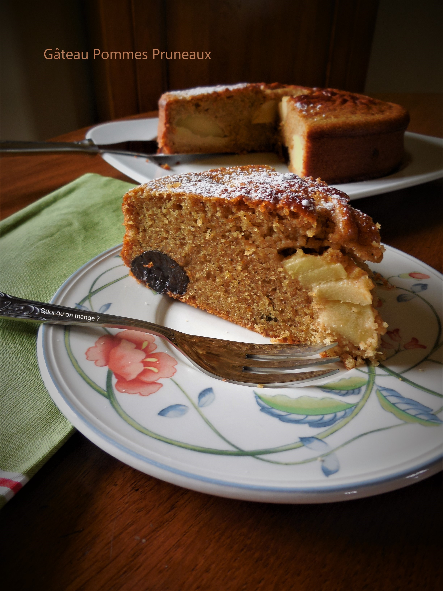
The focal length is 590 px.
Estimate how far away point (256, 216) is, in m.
0.231
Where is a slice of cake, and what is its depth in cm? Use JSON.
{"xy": [261, 255], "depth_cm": 23.9}
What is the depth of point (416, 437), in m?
0.176
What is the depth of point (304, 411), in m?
0.190
